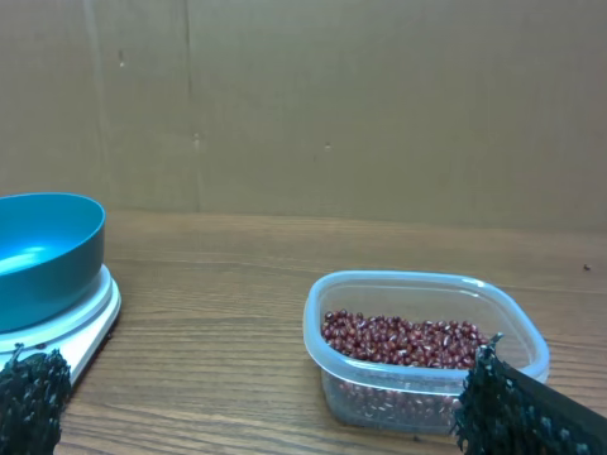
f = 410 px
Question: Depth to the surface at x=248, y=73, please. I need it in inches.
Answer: About 21.7 inches.

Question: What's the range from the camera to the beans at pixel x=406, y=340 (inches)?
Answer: The depth is 12.5 inches.

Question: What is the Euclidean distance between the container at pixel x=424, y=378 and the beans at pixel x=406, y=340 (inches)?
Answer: roughly 2.7 inches

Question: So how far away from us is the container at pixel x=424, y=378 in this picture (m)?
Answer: The container at pixel x=424, y=378 sits about 0.250 meters away.

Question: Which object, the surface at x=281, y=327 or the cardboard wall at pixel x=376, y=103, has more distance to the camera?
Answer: The cardboard wall at pixel x=376, y=103 lies farther out.

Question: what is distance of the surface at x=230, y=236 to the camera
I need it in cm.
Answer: Estimated at 56.3 centimeters.

